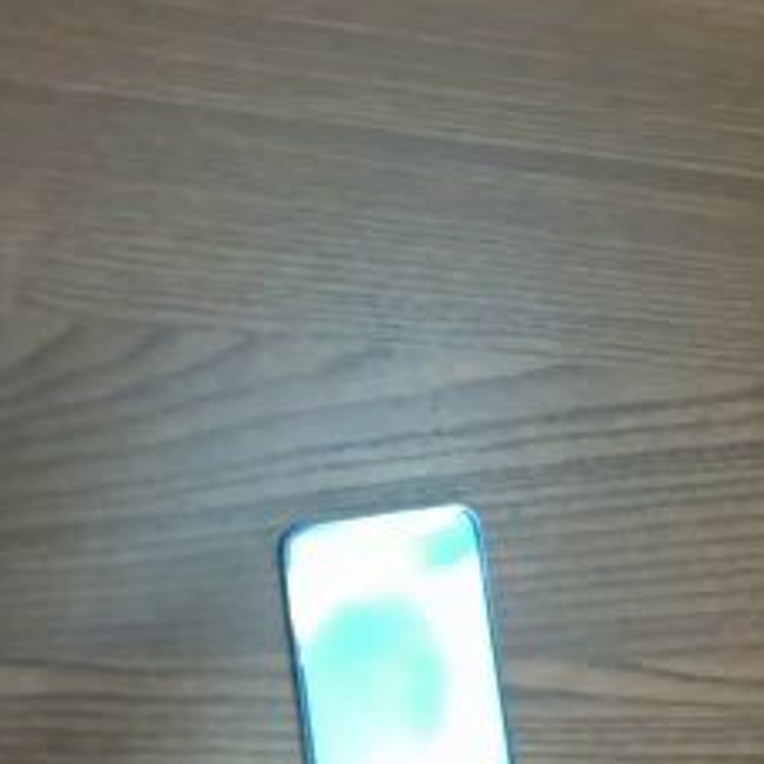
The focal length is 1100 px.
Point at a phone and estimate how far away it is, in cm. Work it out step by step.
Position in the image: (387, 576)
Endpoints: (305, 750), (506, 724)
Size in the image = √((506 − 305)² + (750 − 724)²) = 203 px
Physical size ≈ 7.6 cm
Depth = focal length × physical size / size in the image = 1100 × 7.6 / 203 = 41.2 cm
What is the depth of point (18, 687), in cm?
37.6
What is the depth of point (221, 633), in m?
0.399
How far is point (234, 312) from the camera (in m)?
0.423
